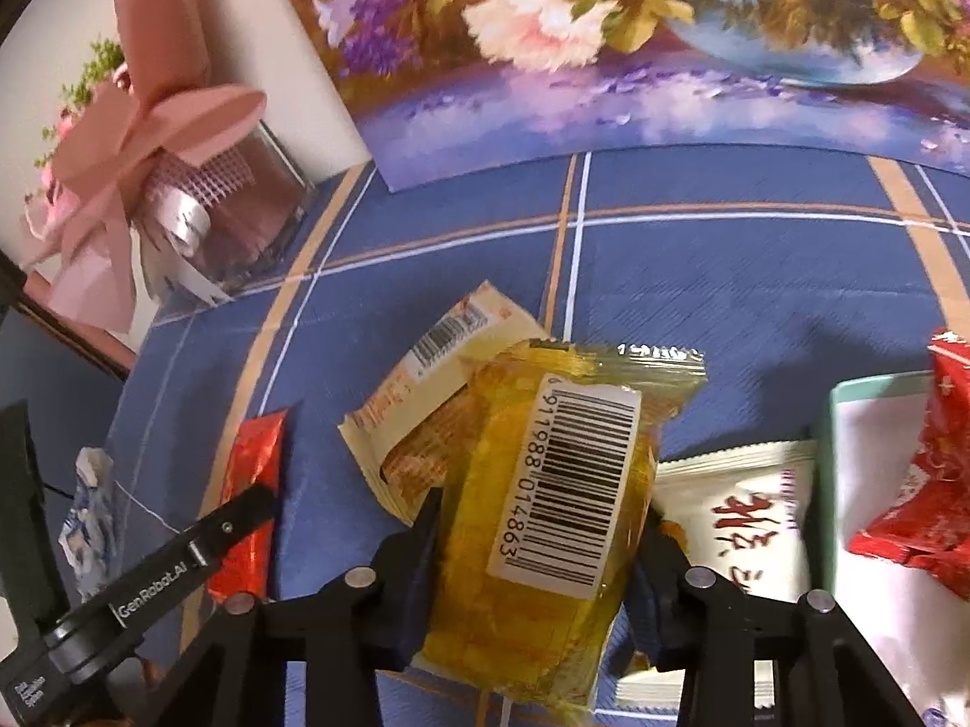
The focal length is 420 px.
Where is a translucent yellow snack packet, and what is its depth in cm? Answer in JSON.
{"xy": [549, 484], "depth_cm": 8.8}
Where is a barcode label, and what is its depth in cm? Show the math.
Position in the image: (557, 524)
Edge pixels: (515, 470), (621, 499)
Span in pixels = √((621 − 515)² + (499 − 470)²) = 110 px
Actual span ≈ 2.4 cm
Depth = focal length × actual span / span in pixels = 420 × 2.4 / 110 = 9.2 cm
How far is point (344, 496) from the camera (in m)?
0.188
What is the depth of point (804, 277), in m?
0.156
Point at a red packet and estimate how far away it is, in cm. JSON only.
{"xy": [258, 447], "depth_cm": 19.2}
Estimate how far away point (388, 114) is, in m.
0.240
